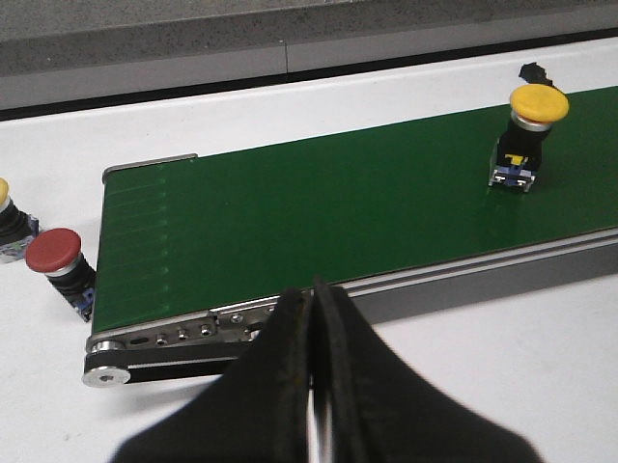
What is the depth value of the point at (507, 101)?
54.5 cm
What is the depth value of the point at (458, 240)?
33.9 cm
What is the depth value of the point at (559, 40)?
62.2 cm
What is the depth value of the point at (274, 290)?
31.8 cm
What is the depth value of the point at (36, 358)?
36.6 cm
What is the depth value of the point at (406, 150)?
40.1 cm
